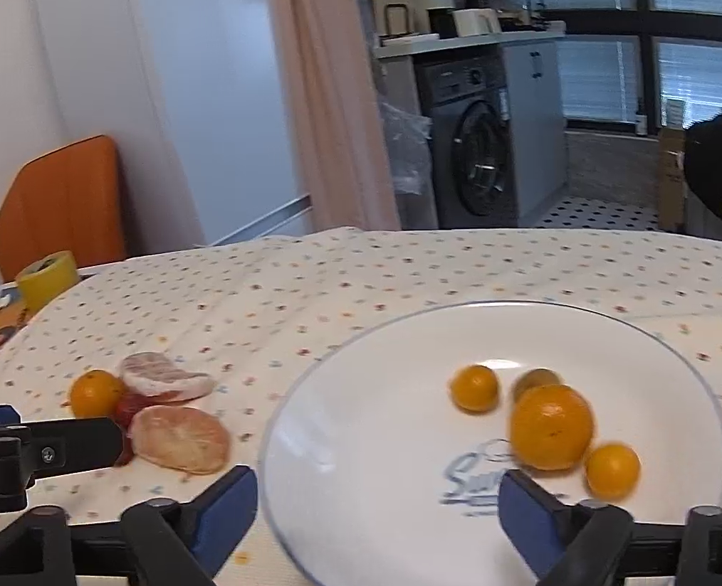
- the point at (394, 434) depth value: 10.2 inches
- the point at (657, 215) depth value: 88.0 inches
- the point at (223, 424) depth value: 11.9 inches
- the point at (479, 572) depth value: 7.2 inches
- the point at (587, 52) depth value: 91.8 inches
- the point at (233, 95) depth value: 42.0 inches
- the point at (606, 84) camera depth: 92.5 inches
